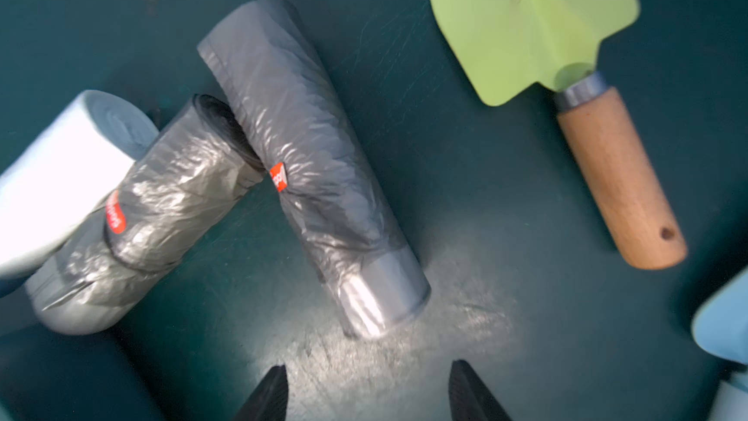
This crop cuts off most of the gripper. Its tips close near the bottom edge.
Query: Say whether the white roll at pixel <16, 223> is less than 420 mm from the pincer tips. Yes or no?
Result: yes
